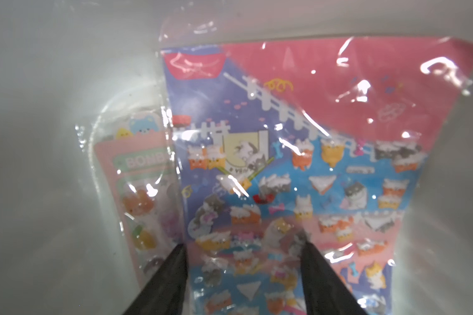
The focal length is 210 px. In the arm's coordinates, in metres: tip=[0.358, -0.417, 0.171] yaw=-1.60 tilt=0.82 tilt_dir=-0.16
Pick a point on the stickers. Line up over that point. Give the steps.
Stickers: pixel (301, 175)
Going straight down, the gripper lands at: (243, 254)
Offset right in the image ≈ 0.022 m
Offset up in the image ≈ 0.031 m
Image right, in the arm's axes = (cos(yaw), sin(yaw)) = (cos(-1.60), sin(-1.60)) = (-0.029, -1.000)
Image up, in the arm's axes = (-sin(yaw), cos(yaw)) = (1.000, -0.029)
Move = offset right × image right + offset up × image up = 0.022 × (-0.029, -1.000) + 0.031 × (1.000, -0.029) = (0.030, -0.023) m
Goal = tip + move = (0.358, -0.417) + (0.030, -0.023) = (0.388, -0.440) m
Distance to move = √(0.030² + (-0.023)²) = 0.038 m
Lined up before moving (within 0.02 m)? 0.038 ≥ 0.02, so no
